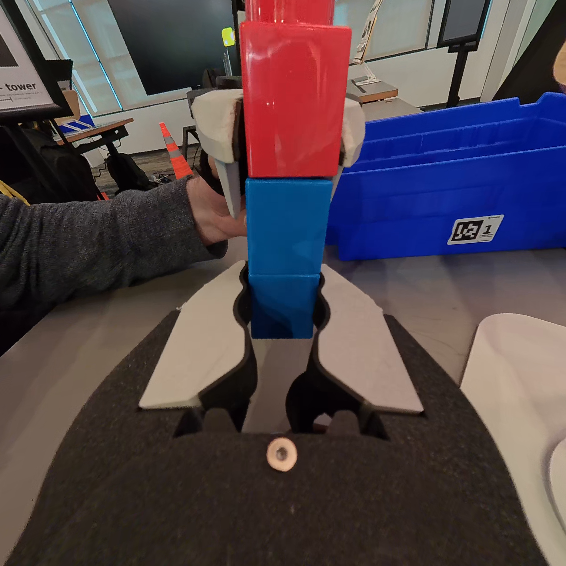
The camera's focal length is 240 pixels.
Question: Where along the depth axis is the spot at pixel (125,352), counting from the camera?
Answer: 23 cm, roughly.

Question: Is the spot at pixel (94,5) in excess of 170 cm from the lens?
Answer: yes

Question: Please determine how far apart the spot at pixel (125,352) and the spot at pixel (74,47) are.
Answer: I get 642 cm.

